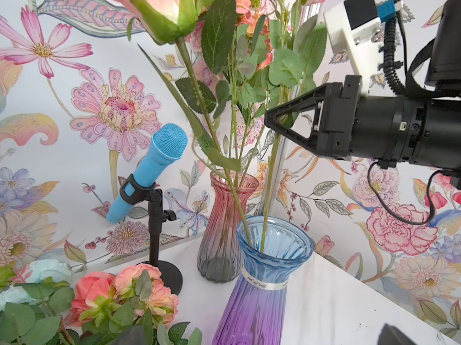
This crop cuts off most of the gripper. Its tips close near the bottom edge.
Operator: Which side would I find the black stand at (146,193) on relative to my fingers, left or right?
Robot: left
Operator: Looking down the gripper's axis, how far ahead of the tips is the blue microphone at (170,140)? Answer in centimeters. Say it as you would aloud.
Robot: twenty-nine centimetres
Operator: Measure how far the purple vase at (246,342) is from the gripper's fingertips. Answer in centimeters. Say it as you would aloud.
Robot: twenty-six centimetres
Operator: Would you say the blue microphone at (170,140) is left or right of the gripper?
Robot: left
